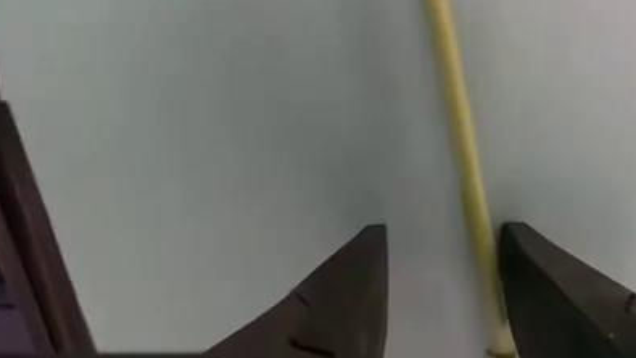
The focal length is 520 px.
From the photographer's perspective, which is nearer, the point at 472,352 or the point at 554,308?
the point at 554,308

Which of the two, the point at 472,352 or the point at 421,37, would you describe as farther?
the point at 472,352

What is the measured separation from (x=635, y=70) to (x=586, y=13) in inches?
0.54

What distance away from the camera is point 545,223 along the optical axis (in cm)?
10.1

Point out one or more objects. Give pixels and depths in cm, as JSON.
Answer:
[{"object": "thin pale-green flower stem", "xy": [456, 110], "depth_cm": 9.7}]

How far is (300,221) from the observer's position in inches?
4.56

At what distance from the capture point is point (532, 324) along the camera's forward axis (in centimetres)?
8.5

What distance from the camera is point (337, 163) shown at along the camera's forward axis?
0.356 ft

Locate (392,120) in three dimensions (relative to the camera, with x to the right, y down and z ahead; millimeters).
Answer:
(15, -12, 102)

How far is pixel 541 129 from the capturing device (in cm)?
9.5

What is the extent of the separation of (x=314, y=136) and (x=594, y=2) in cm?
5.8

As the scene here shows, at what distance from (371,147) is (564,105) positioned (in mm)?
38

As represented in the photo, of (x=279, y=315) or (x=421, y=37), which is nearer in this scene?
(x=279, y=315)

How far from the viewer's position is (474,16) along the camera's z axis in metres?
0.092

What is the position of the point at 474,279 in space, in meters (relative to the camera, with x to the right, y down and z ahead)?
(0.034, 0.022, 0.110)

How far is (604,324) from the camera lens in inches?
2.45

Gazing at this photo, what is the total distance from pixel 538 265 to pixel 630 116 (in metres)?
0.035

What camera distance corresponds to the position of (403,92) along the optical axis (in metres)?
0.099
